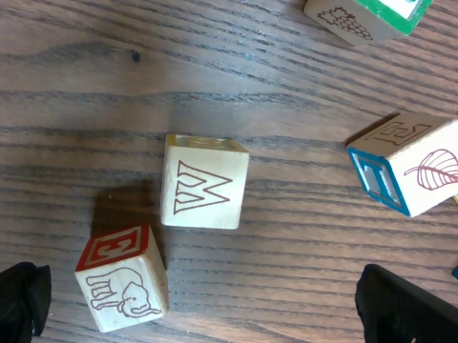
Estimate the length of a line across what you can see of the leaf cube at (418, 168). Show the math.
Physical size: about 4.1 cm
Edge pixels: (391, 118), (438, 203)
Size in pixels = sqrt((438 - 391)^2 + (203 - 118)^2) = 97 px
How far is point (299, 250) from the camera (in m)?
0.16
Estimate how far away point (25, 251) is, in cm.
14.6
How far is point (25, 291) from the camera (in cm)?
8.6
